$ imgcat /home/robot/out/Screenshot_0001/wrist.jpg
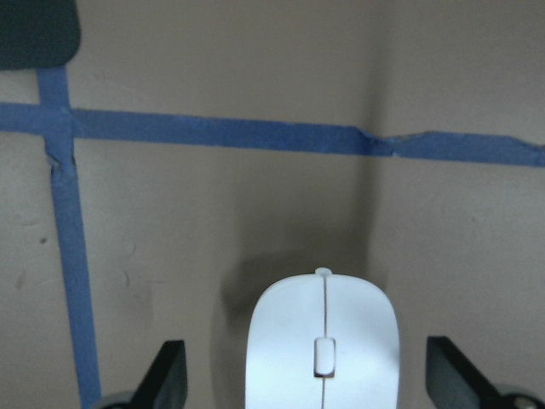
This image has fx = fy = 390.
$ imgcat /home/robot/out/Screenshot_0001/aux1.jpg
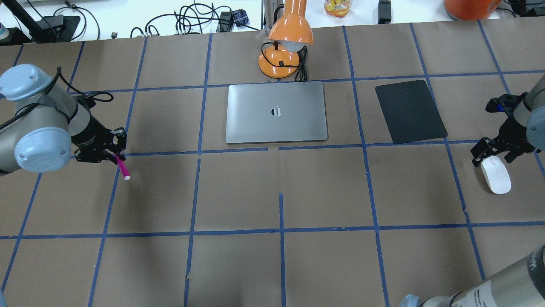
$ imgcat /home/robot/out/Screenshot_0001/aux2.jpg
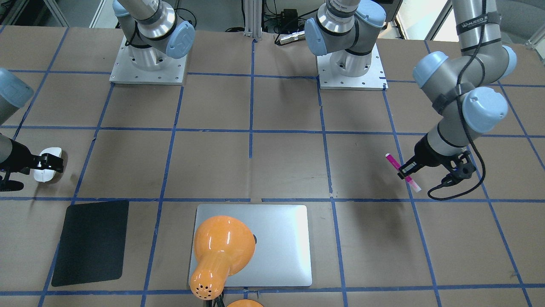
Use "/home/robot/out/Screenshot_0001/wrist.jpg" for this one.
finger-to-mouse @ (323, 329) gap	0.03 meters.
